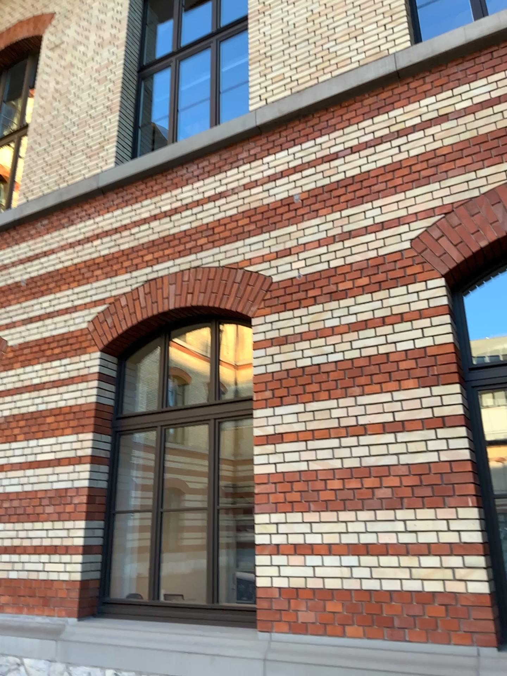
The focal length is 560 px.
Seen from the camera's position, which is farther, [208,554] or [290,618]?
[208,554]

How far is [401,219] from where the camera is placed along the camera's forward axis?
430cm

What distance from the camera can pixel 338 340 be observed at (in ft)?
13.9

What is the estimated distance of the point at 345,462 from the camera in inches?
155

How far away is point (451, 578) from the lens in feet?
11.1

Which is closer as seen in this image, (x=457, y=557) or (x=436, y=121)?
(x=457, y=557)

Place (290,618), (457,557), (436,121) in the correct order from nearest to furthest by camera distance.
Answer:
(457,557) → (290,618) → (436,121)

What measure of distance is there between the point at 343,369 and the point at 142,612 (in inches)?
110

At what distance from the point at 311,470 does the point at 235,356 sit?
131 centimetres

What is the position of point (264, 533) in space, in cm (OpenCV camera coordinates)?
(8, 146, 405)

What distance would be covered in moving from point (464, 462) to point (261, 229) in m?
2.54

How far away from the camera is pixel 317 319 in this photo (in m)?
4.39

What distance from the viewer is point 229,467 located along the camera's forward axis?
15.5 ft

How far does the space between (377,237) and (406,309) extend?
65 cm

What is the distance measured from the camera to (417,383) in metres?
3.86

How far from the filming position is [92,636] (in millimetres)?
4363

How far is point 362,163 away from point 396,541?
293 centimetres

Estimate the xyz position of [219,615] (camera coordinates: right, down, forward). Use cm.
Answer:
(-26, 219, 433)

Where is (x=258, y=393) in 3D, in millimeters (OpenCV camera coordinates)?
(50, 495, 4441)

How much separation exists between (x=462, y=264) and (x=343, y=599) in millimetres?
2432

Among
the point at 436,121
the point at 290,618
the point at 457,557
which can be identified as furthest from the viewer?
the point at 436,121

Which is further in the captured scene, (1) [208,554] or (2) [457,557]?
(1) [208,554]

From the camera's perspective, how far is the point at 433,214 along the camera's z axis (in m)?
4.19
